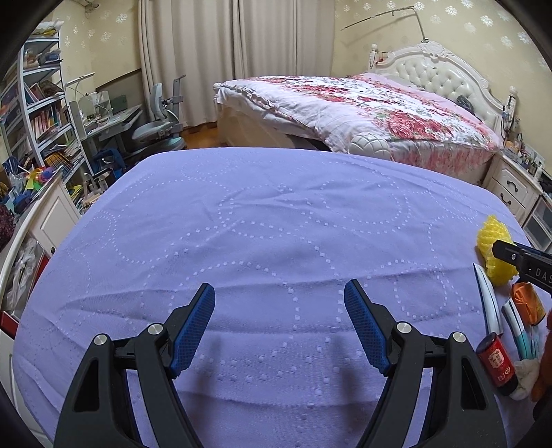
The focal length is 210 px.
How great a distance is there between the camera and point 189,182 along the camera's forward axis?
27.0 centimetres

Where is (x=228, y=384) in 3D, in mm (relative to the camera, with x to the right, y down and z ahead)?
(-32, 96, 105)

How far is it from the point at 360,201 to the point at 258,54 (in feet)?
8.798

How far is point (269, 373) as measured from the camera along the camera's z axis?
112 millimetres

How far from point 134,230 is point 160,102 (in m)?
1.874

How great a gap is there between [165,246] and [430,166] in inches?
30.29

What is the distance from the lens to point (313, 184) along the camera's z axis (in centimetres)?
25.5

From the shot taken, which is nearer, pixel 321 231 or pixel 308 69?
pixel 321 231

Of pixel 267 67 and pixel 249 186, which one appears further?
pixel 267 67

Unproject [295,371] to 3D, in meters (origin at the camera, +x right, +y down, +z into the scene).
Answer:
(0.011, 0.088, 0.113)

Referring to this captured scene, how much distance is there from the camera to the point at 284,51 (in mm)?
1938

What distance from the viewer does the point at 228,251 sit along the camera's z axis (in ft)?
0.603

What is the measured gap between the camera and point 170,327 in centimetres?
7.4

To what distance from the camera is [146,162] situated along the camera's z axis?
344 millimetres

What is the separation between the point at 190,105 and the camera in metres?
2.044

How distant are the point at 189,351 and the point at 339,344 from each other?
0.318 feet

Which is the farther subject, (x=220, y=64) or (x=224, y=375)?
(x=220, y=64)
